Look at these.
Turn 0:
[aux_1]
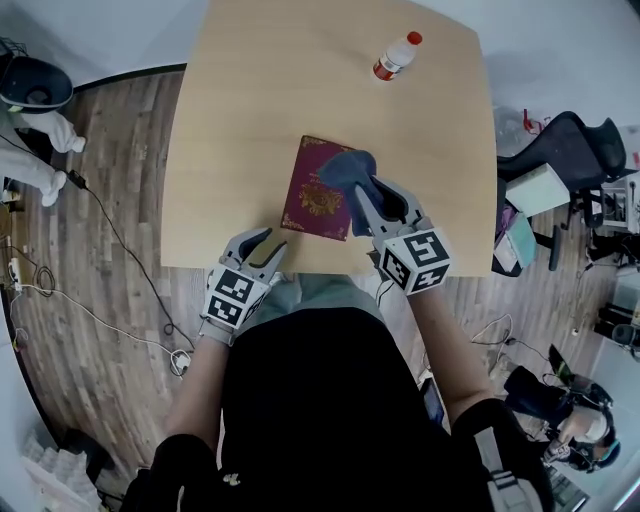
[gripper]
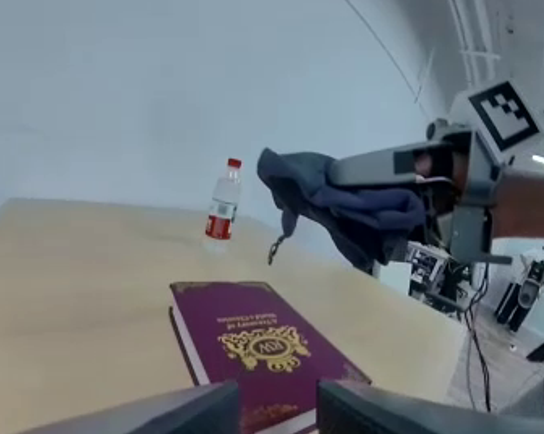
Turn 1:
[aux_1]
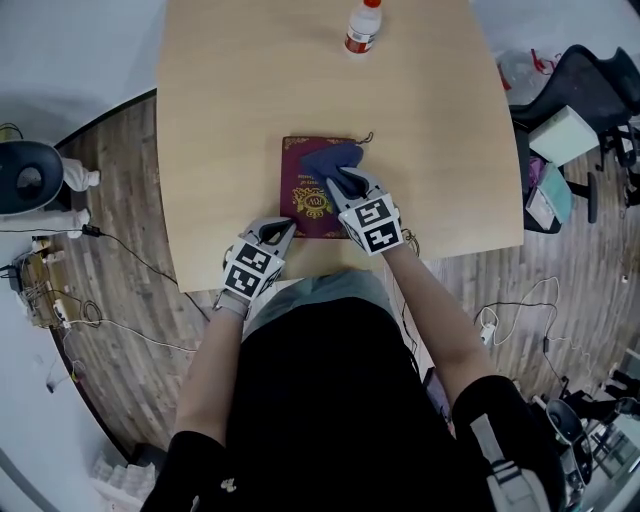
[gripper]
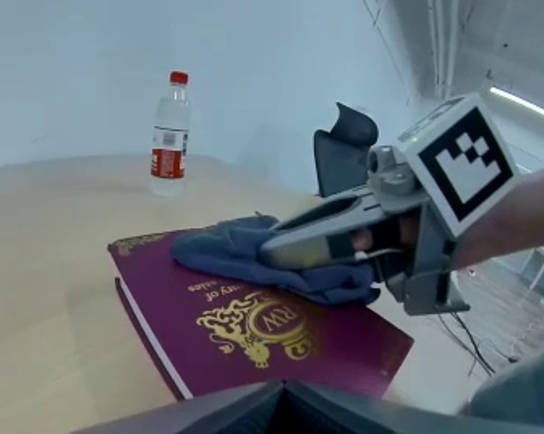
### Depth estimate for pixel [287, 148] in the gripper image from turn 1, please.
Pixel [287, 148] in the gripper image from turn 1 sits about 1.688 meters away.

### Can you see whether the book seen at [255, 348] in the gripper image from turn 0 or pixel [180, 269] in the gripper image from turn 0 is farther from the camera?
Pixel [180, 269] in the gripper image from turn 0 is further away.

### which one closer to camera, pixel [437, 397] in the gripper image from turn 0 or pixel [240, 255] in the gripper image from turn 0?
Pretty sure it's pixel [437, 397] in the gripper image from turn 0.

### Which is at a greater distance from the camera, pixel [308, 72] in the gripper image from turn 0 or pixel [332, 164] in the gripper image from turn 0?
That would be pixel [308, 72] in the gripper image from turn 0.

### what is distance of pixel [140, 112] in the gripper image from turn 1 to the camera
Close to 0.828 meters.

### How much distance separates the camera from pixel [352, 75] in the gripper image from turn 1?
Roughly 1.991 meters from the viewpoint.

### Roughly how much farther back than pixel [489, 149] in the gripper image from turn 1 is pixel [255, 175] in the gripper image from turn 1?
Close to 0.768 meters.

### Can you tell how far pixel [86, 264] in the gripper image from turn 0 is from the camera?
Somewhere near 0.370 meters.

